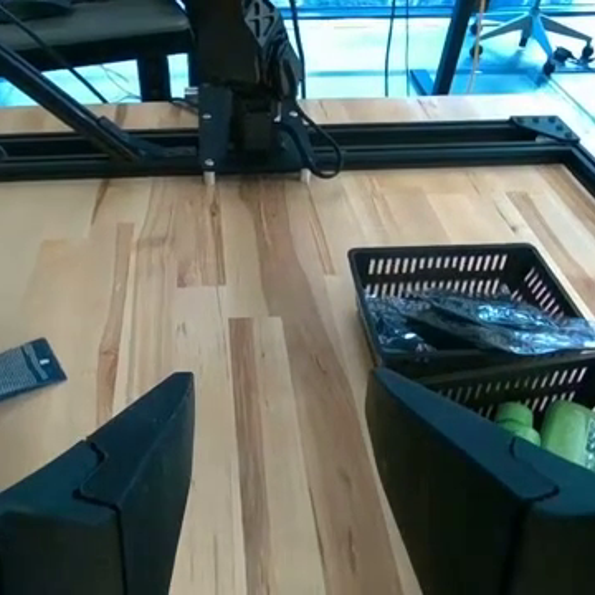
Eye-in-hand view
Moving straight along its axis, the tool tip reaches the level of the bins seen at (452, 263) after 0.327 m.
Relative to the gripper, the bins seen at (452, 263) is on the right.
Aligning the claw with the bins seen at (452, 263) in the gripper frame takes 0.164 m right and 0.072 m down.
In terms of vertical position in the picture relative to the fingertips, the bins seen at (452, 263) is further up.
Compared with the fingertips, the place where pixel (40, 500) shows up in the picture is lower.
